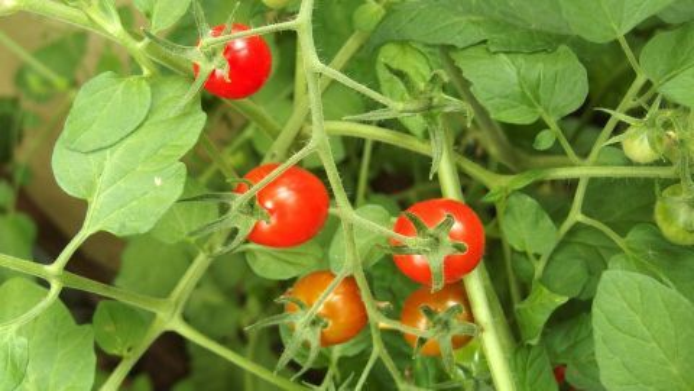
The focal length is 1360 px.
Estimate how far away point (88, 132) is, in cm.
39.5
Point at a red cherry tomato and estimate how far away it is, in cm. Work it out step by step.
Pixel: (288, 206)
Opposite edges: (276, 164), (292, 245)
Size in pixels = √((292 - 276)² + (245 - 164)²) = 83 px
Physical size ≈ 2.4 cm
Distance from the camera = focal length × physical size / size in pixels = 1360 × 2.4 / 83 = 39.3 cm
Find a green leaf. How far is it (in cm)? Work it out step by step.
Pixel: (135, 165)
Opposite edges: (86, 229), (195, 103)
Size in pixels = √((195 - 86)² + (229 - 103)²) = 167 px
Physical size ≈ 4.9 cm
Distance from the camera = focal length × physical size / size in pixels = 1360 × 4.9 / 167 = 39.9 cm
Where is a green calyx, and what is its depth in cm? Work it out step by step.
Pixel: (434, 246)
Opposite edges: (415, 215), (443, 287)
Size in pixels = √((443 - 415)² + (287 - 215)²) = 77 px
Physical size ≈ 2.1 cm
Distance from the camera = focal length × physical size / size in pixels = 1360 × 2.1 / 77 = 37.1 cm
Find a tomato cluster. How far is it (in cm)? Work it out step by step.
Pixel: (344, 303)
Opposite edges: (234, 190), (466, 294)
Size in pixels = √((466 - 234)² + (294 - 190)²) = 254 px
Physical size ≈ 7.5 cm
Distance from the camera = focal length × physical size / size in pixels = 1360 × 7.5 / 254 = 40.2 cm
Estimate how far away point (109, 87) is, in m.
0.397
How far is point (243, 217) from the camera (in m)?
0.375
